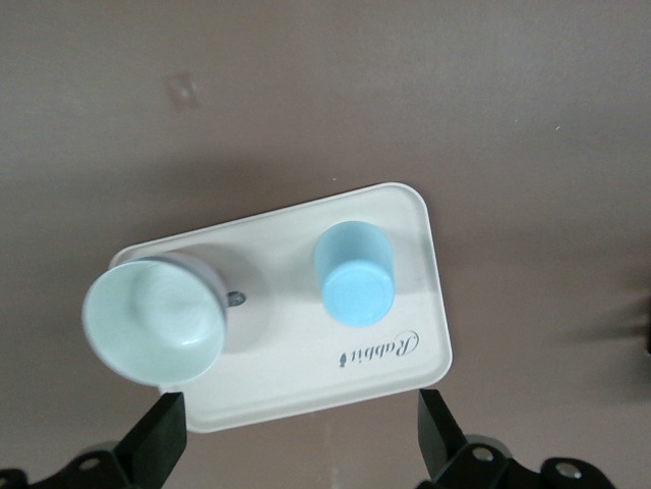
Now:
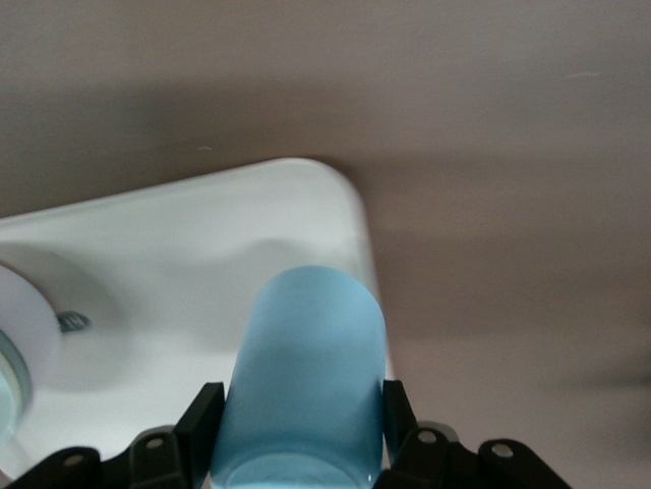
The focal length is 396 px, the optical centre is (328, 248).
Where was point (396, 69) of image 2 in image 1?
[451, 129]
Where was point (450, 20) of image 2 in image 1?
[482, 102]
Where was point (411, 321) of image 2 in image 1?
[463, 291]
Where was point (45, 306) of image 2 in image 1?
[223, 285]
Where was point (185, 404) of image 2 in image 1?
[303, 361]
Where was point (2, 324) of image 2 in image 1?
[216, 289]
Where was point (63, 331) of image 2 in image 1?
[229, 306]
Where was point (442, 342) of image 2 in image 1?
[484, 307]
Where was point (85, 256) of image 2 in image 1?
[251, 251]
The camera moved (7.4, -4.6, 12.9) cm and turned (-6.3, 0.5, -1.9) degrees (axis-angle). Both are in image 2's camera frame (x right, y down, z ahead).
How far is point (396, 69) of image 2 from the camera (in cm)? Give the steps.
Match in image 1: (451, 129)
Lens distortion: small
Without the rotation = (451, 129) rotated by (6.3, -0.5, 1.9) degrees = (457, 84)
Disparity in x = 457 - 396 = 61 px
Pixels from centre = 457 - 328 = 129 px
Depth = (focal length × move right - pixels from centre × move ahead) / disparity = (396 × 7.4 - 129 × 12.9) / 61 = (2930.4 - 1664.1) / 61 = 1266.3 / 61 = 20.8 cm
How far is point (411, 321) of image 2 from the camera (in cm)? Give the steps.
Match in image 1: (463, 291)
Lens distortion: small
Without the rotation = (463, 291) rotated by (6.3, -0.5, 1.9) degrees = (458, 252)
Disparity in y = 252 - 321 = -69 px
Pixels from centre = 252 - 248 = 4 px
Depth = (focal length × move down - pixels from centre × move ahead) / disparity = (396 × (-4.6) - 4 × 12.9) / (-69) = (-1821.6 - 51.6) / (-69) = -1873.2 / (-69) = 27.1 cm
